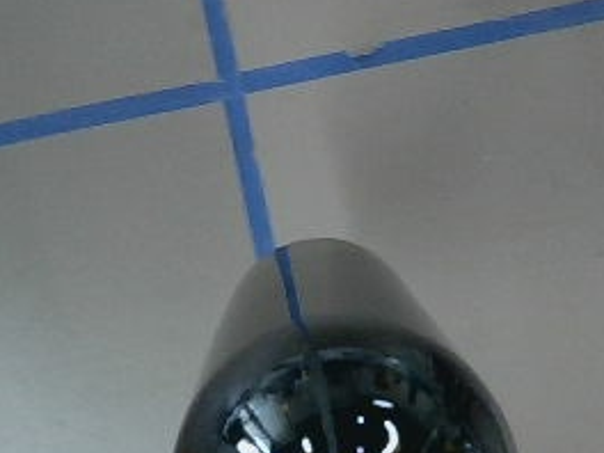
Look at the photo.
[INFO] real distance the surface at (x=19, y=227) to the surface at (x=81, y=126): 54 mm
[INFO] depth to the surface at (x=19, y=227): 487 mm
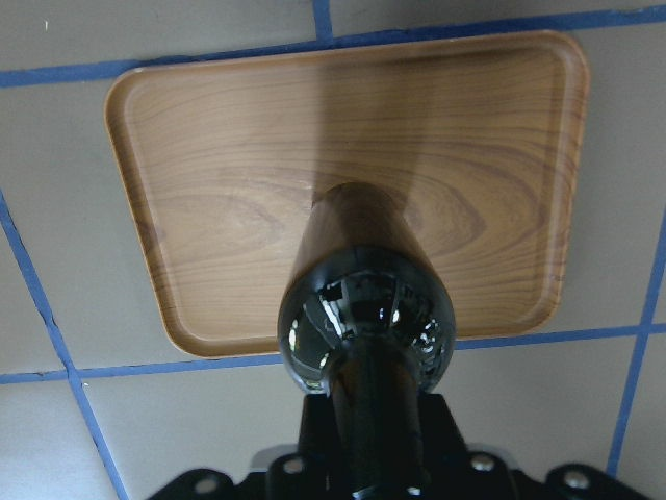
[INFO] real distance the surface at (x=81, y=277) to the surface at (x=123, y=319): 46 mm
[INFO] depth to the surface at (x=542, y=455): 467 mm
